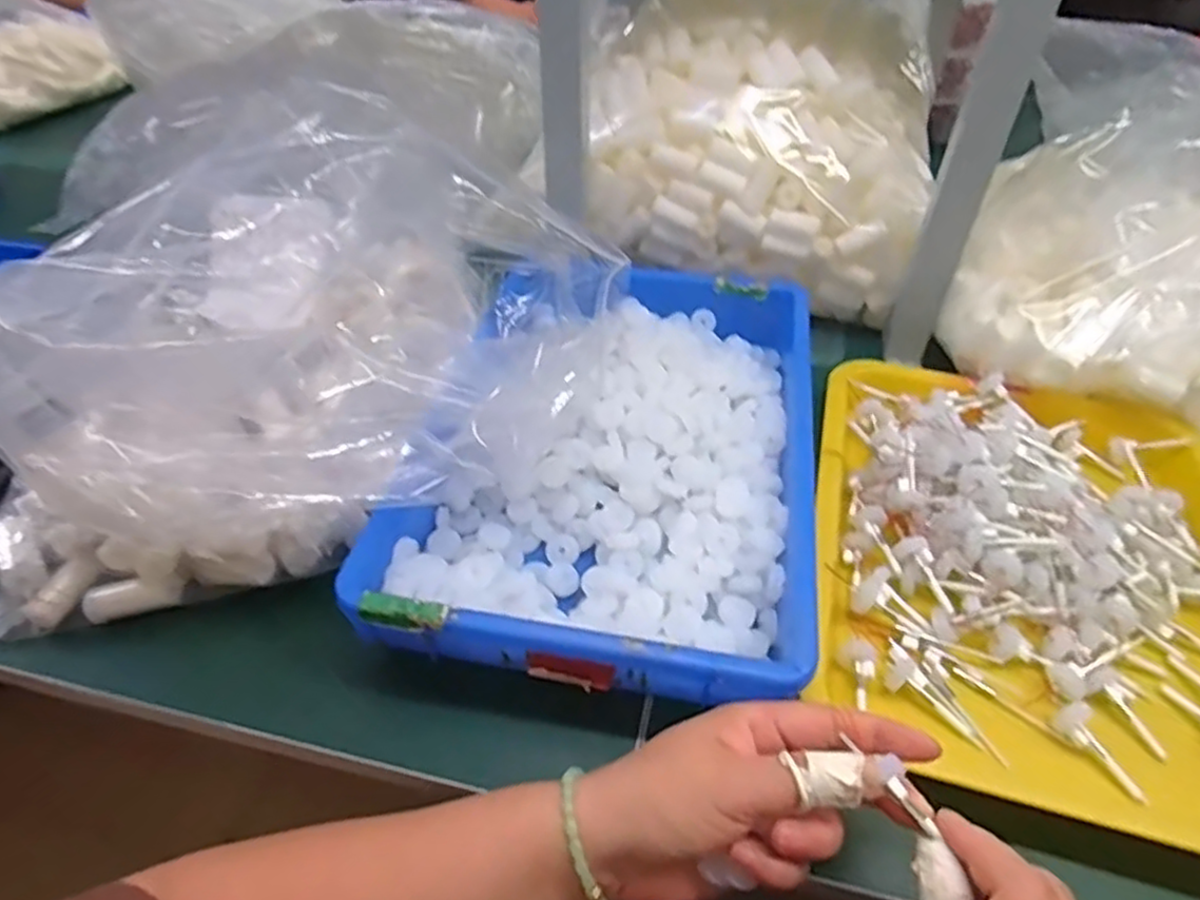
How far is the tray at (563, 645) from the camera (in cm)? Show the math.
Endpoints: (336, 575), (817, 575)
Actual span ≈ 32.3 cm
Apparent span = 817 - 336 = 481 px
Focal length ≈ 720 px
Distance from the camera = focal length · actual span / apparent span = 720 · 32.3 / 481 = 48.3 cm
